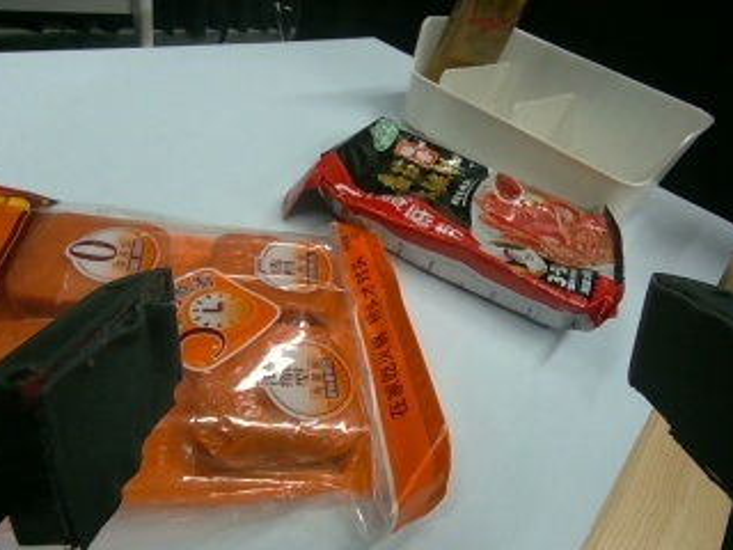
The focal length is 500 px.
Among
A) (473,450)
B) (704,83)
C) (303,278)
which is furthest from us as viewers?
(704,83)

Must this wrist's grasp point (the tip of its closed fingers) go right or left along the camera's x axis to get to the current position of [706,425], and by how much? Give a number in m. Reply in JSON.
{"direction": "right", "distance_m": 0.043}

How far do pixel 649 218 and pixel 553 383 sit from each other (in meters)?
0.274

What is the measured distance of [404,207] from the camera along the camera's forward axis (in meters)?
0.307

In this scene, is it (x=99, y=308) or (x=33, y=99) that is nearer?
(x=99, y=308)

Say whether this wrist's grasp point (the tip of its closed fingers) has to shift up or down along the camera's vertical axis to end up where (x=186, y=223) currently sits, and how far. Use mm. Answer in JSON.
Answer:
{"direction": "up", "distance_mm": 36}

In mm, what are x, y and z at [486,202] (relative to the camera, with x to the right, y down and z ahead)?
(83, -50, 345)

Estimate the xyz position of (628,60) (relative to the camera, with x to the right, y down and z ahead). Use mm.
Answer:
(436, -356, 827)

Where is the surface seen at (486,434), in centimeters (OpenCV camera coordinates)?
(5.4, 7.2, 22.5)

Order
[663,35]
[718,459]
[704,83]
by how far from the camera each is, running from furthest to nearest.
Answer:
[663,35] → [704,83] → [718,459]

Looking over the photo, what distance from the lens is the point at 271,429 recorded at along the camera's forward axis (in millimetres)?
175

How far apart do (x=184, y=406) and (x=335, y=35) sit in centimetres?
154.1

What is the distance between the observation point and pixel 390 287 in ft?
0.798

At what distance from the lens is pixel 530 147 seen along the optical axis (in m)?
0.394

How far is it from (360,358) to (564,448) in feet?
0.342

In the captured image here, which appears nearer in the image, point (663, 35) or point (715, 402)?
point (715, 402)

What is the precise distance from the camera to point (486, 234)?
313 mm

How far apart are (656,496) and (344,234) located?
0.641 ft

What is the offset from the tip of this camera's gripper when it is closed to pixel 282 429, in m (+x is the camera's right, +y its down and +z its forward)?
(-0.038, 0.047, 0.062)

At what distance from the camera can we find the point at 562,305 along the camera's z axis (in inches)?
10.61

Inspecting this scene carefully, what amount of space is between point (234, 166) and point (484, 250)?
17.8cm

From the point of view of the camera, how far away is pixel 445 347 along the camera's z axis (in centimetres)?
26.1

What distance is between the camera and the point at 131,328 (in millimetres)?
73

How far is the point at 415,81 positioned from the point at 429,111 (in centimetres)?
2.8

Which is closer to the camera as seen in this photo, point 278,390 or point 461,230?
point 278,390

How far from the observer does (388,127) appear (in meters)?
0.393

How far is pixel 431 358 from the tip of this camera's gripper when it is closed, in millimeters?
145
